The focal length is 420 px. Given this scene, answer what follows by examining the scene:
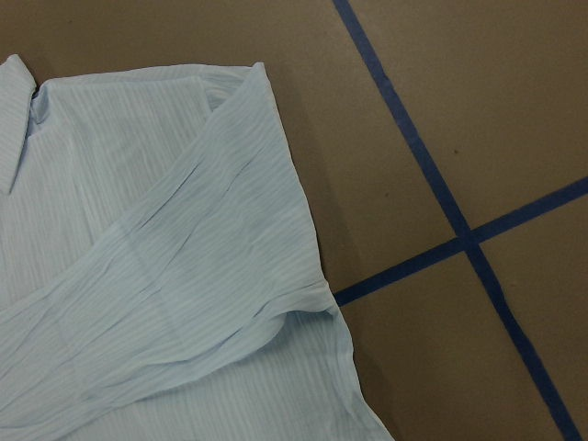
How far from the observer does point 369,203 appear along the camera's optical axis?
302 mm

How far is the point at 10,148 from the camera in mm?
379

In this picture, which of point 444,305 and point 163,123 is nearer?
point 444,305

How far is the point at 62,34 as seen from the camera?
15.01 inches

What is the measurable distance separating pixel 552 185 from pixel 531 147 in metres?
0.028

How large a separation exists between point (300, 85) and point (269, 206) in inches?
3.78

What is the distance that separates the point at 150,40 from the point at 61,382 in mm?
291

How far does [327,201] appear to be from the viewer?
1.015 ft

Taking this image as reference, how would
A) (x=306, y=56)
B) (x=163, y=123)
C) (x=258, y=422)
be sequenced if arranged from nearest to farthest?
(x=258, y=422)
(x=306, y=56)
(x=163, y=123)

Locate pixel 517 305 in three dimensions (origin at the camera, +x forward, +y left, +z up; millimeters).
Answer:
(273, -143, -56)

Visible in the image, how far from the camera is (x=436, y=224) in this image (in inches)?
11.41

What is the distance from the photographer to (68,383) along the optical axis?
0.340m

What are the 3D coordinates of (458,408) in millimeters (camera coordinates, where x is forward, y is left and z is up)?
(275, -106, -123)

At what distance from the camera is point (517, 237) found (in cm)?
27.7

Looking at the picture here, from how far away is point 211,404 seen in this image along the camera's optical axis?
0.310 meters

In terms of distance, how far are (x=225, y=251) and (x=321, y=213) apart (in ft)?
0.253

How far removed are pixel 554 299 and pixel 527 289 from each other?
0.054 feet

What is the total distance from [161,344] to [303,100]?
0.215 meters

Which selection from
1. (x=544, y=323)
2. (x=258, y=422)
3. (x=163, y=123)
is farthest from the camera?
(x=163, y=123)

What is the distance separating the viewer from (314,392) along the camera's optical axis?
0.294 m

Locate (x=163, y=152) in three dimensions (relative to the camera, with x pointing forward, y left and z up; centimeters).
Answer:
(34.4, 10.6, 5.4)

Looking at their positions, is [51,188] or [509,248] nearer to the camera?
[509,248]

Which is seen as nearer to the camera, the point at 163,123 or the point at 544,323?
the point at 544,323
